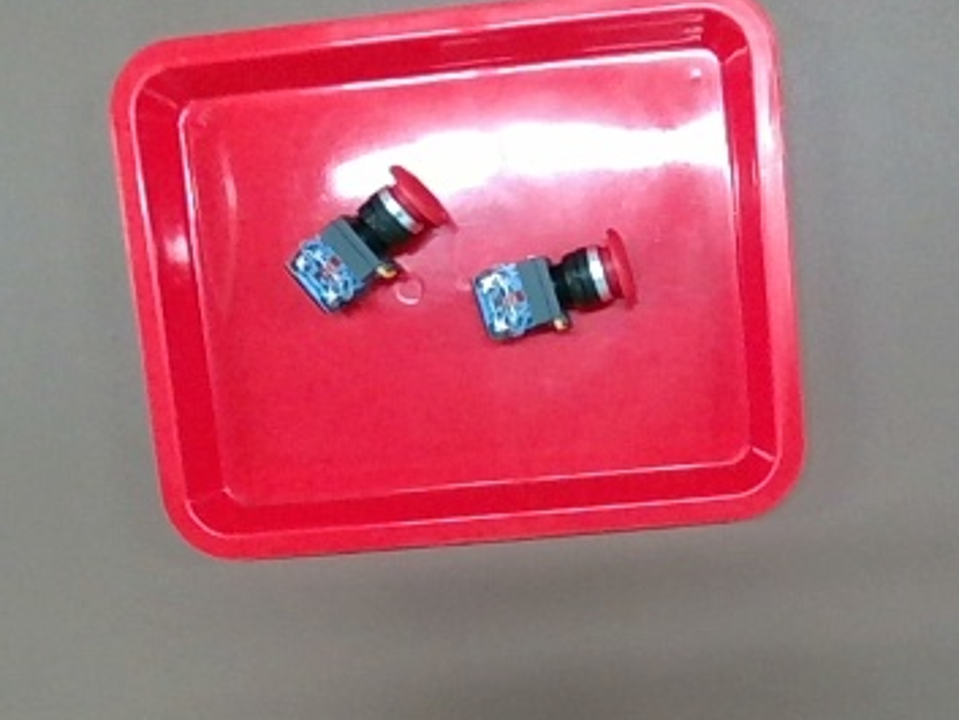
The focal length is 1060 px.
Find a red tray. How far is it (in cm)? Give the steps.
Position in the image: (563, 118)
Edges: (138, 312), (787, 242)
Apparent size = sqrt((787 - 138)^2 + (312 - 242)^2) = 653 px
Physical size: about 33.0 cm
Distance = focal length * physical size / apparent size = 1060 * 33.0 / 653 = 53.6 cm
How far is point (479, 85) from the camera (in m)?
0.538
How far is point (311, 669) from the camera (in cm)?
58.8
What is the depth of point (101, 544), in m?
0.583
